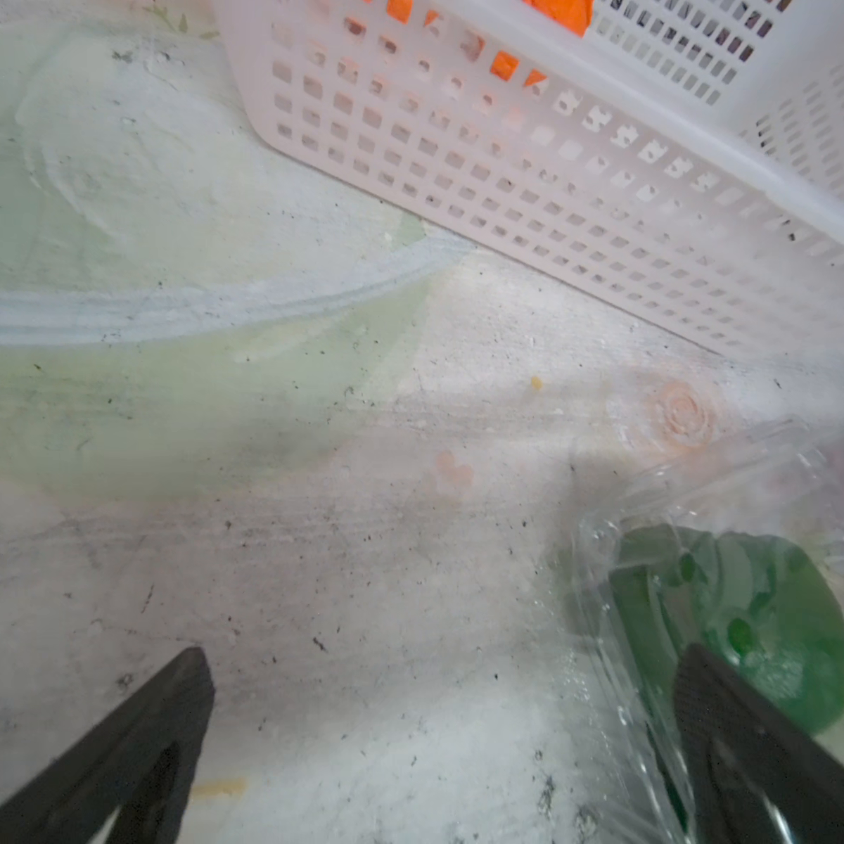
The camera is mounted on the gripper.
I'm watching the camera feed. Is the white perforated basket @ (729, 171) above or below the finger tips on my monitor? above
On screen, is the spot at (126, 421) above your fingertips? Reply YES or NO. YES
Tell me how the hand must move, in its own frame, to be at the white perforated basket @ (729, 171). 0.082 m right, 0.083 m up, 0.092 m forward
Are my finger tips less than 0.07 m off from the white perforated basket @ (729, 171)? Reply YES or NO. NO
